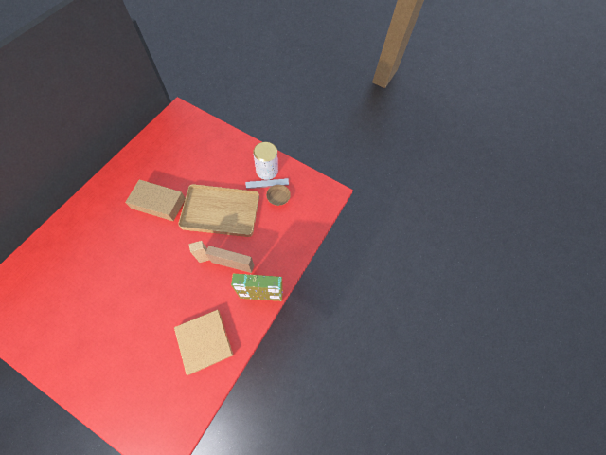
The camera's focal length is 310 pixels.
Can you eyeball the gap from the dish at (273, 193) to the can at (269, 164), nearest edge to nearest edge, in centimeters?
3.3
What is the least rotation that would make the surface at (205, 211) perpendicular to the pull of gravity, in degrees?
0
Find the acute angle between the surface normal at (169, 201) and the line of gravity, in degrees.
1
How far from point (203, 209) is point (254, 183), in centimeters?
18.3
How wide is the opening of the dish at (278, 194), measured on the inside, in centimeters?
7.5
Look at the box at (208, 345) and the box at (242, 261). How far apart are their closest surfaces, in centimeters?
12.5
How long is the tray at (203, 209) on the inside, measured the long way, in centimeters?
22.1
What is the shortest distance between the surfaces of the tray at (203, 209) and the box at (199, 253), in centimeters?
6.2
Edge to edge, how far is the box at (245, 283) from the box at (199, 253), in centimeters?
12.7
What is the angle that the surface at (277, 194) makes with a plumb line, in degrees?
88
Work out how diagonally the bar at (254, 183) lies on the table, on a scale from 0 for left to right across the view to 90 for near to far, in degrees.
7
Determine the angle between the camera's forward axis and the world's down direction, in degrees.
24
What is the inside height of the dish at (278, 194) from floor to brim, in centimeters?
1.4
